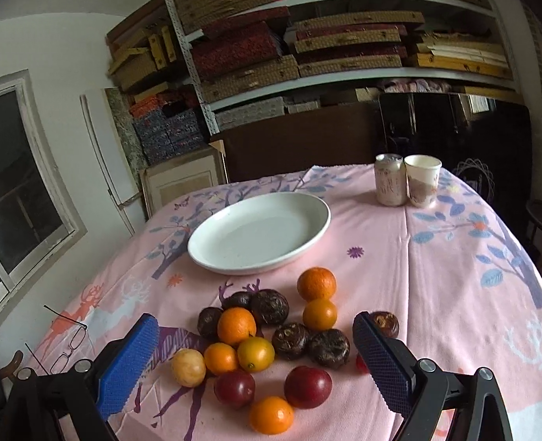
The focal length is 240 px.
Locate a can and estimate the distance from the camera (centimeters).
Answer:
[389, 179], 40.5 centimeters

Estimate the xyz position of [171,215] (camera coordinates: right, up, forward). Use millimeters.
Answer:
(-293, 18, 677)

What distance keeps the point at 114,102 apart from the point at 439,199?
1833mm

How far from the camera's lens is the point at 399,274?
27.9 centimetres

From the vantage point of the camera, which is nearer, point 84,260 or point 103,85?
point 84,260

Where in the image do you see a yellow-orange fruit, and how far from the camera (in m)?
(255, 354), 0.201 m

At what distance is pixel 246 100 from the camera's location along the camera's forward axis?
1.22m

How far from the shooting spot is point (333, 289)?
26.4cm

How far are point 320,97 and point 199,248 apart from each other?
121.0cm

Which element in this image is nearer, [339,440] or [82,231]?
[339,440]

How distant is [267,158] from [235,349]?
1154 mm

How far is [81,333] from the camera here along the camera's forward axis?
0.30m

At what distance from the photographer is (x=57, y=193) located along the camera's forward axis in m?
1.00

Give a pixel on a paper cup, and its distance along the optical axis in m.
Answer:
[422,180], 0.365 m

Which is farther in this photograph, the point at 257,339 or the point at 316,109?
the point at 316,109

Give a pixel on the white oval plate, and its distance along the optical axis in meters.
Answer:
(259,234), 0.454 meters

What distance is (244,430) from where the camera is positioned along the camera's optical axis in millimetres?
154

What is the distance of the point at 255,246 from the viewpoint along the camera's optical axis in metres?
0.42

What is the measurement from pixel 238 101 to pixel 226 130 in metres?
0.19

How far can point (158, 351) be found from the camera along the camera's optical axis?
10.10 inches

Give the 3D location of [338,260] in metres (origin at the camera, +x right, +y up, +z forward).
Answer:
(0.098, -0.056, 0.337)
